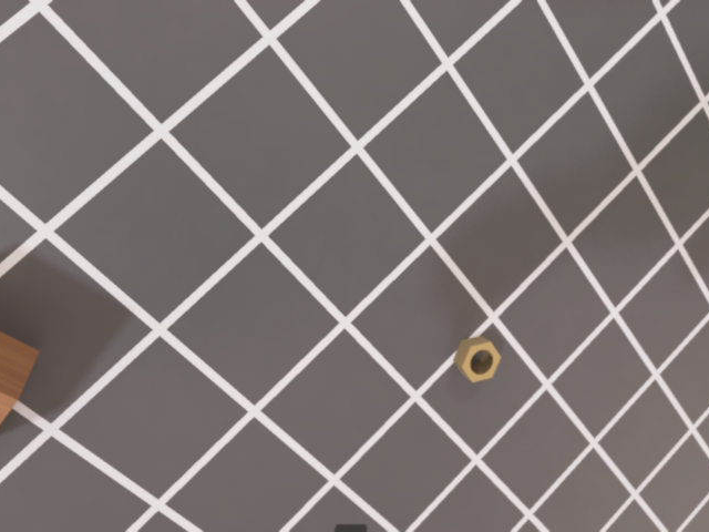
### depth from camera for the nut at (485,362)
The nut at (485,362) sits about 0.204 m away.

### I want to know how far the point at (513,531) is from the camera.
The depth is 0.228 m.

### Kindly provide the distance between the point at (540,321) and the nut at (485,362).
~0.026 m

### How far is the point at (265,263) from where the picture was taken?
Its depth is about 0.175 m.

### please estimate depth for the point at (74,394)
Its depth is about 0.166 m.

